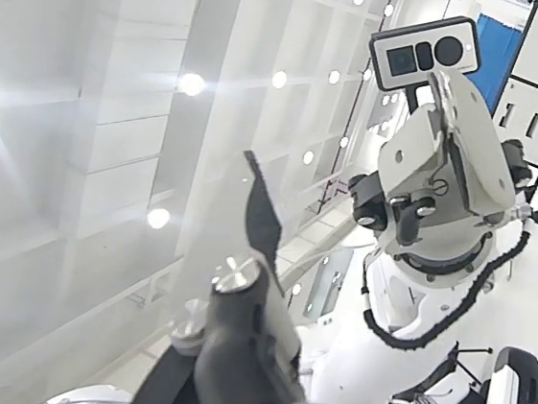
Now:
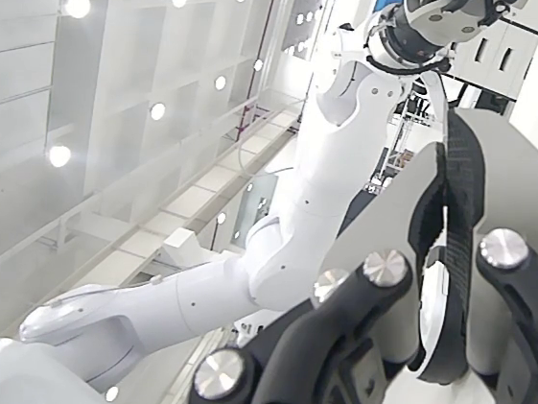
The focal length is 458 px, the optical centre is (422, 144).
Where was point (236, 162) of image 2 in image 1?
[315, 234]
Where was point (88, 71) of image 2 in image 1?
[192, 143]
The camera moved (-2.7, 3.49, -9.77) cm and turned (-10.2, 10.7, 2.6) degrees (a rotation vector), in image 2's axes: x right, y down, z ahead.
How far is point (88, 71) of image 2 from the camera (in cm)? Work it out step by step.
Same point in image 1: (192, 143)
Lens distortion: too large to triangulate
Estimated depth ~ 388.4 cm
